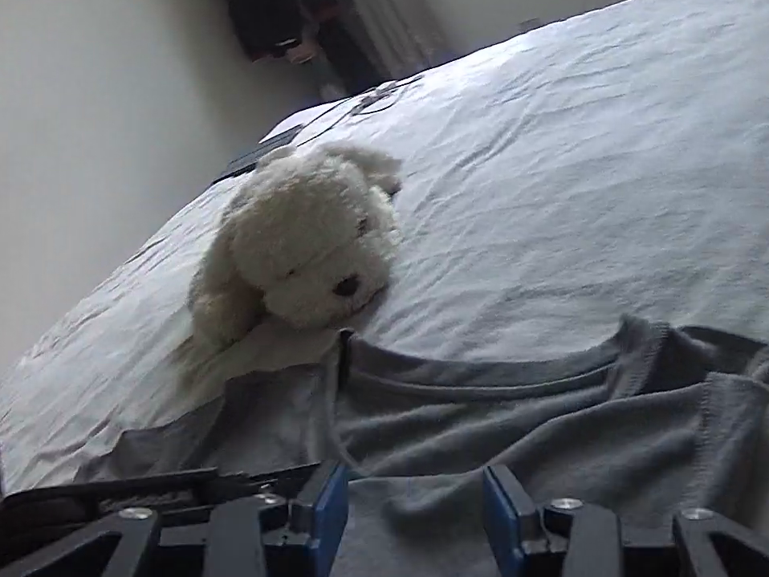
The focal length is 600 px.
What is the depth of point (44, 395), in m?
0.747
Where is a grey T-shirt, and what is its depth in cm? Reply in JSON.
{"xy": [644, 423], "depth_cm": 21.7}
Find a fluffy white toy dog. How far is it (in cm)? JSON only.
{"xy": [306, 238], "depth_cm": 42.4}
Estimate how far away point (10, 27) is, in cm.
149.2
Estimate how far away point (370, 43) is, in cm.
230.5
